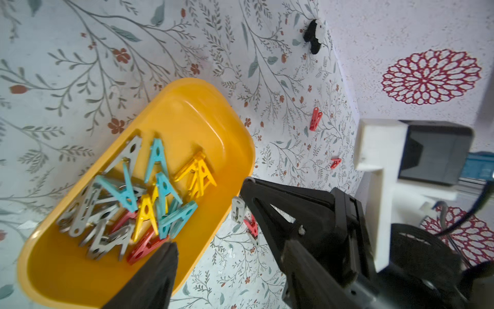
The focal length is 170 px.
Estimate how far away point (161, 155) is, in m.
0.228
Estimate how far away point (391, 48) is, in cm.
42.3
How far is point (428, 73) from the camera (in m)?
0.425
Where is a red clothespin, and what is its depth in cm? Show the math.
Pixel: (316, 115)
Endpoints: (313, 131), (318, 110)
Apparent size = √((318 − 313)² + (131 − 110)²) = 22 px
True size ≈ 5.4 cm
Distance = focal length × true size / apparent size = 170 × 5.4 / 22 = 41.7 cm
